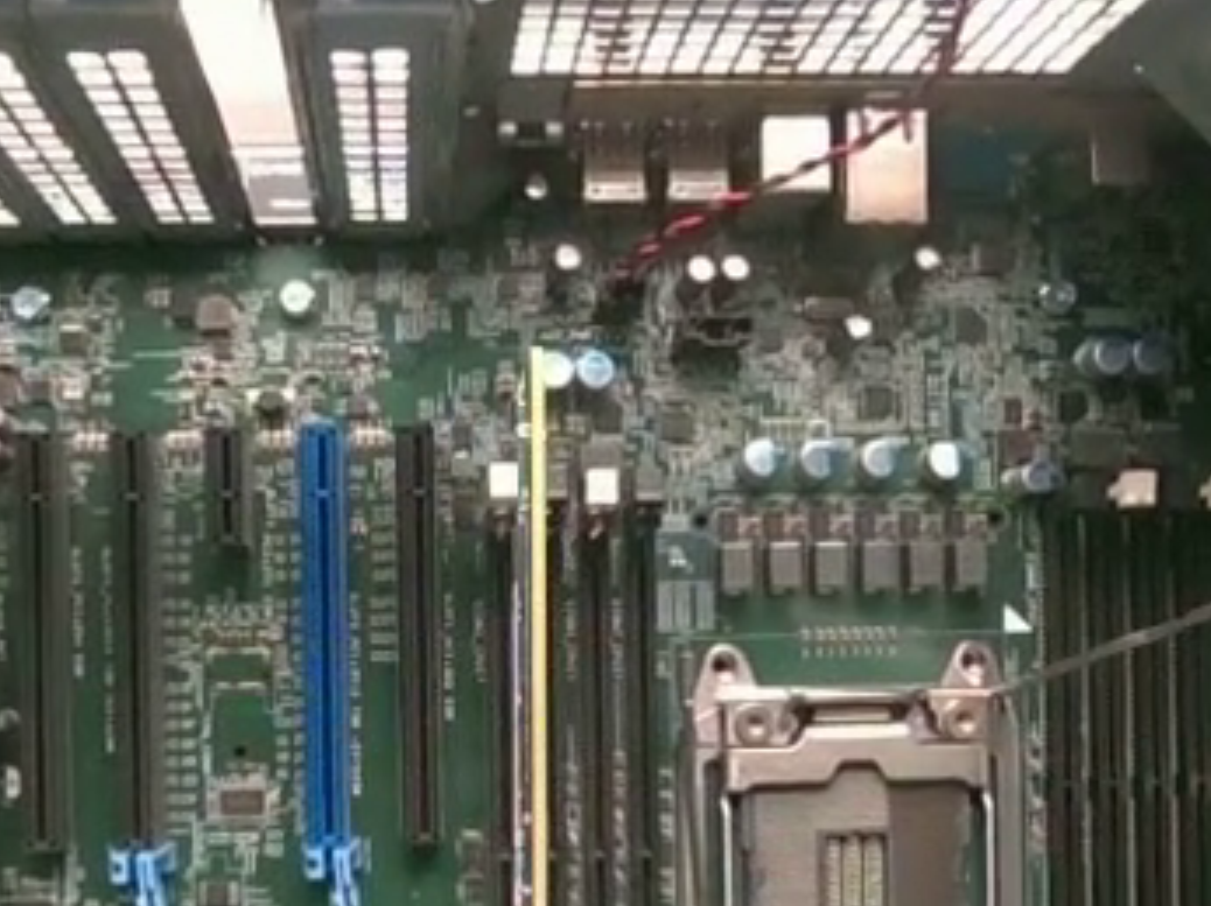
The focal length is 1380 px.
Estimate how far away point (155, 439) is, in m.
0.305
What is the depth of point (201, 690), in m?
0.306
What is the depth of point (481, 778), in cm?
30.8
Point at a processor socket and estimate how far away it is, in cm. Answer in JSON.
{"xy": [848, 816], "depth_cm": 30.7}
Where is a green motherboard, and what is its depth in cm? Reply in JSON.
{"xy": [831, 453], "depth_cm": 31.0}
